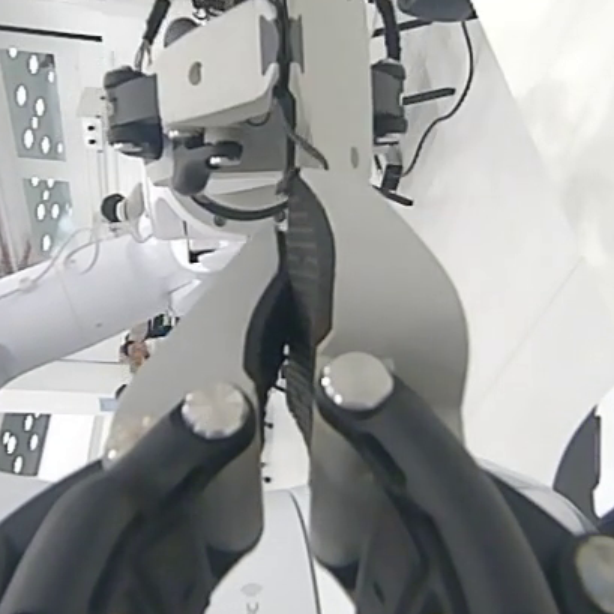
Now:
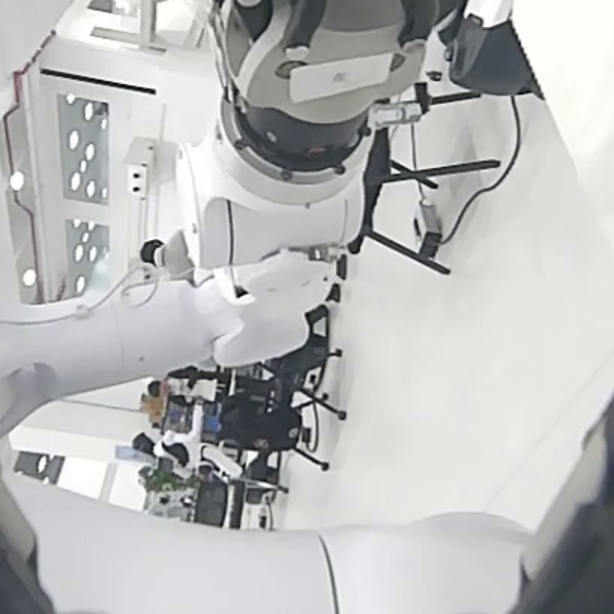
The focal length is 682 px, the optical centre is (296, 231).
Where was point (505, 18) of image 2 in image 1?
out of view
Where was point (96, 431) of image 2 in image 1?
[79, 387]
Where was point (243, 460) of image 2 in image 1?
hidden
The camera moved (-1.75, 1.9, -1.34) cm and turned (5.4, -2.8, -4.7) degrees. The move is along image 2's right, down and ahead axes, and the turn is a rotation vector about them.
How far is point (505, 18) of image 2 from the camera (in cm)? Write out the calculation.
Match in image 1: out of view, so can't triangulate
Estimated depth ≈ 177.1 cm
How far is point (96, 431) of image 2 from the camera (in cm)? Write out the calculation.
Match in image 1: (79, 387)
Lens distortion: small
Without the rotation = (79, 387) rotated by (-5.4, 2.8, 4.7) degrees = (95, 436)
Shift in y = 436 - 431 = 5 px, too small to triangulate
Estimated depth ≈ 502.5 cm
